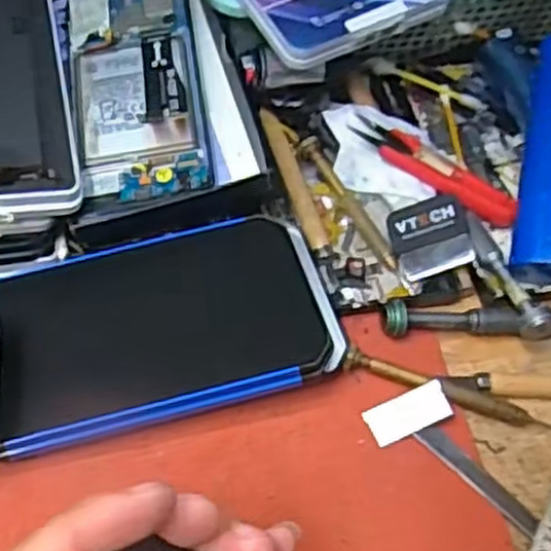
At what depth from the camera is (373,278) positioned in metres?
0.438

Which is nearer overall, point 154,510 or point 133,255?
point 154,510

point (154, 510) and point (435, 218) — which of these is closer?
point (154, 510)

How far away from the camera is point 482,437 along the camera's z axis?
1.303 feet

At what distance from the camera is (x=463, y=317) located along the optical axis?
1.374ft

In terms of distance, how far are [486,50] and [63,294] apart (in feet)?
0.969

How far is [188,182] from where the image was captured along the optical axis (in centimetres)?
39.8

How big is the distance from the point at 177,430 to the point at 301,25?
0.697 ft

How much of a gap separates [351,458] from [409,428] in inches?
1.26

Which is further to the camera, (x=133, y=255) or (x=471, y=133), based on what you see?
(x=471, y=133)

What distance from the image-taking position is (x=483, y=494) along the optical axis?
0.377 m

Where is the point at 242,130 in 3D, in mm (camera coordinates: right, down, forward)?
(-19, -76, 431)

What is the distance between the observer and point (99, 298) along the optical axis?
15.60 inches

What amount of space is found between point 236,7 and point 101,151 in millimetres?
109

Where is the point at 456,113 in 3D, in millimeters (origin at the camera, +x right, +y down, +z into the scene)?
(108, -97, 508)

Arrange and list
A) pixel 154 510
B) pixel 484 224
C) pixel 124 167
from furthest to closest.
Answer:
pixel 484 224 → pixel 124 167 → pixel 154 510

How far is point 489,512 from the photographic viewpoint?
372 mm

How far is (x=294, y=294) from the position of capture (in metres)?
0.401

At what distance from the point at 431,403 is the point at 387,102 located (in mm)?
195

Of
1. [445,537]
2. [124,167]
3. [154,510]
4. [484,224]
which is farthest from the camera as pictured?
[484,224]

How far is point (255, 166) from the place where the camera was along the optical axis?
41.8cm

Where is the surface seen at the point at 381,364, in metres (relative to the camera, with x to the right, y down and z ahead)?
(0.052, 0.044, 0.401)

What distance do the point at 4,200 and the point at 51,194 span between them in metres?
0.022
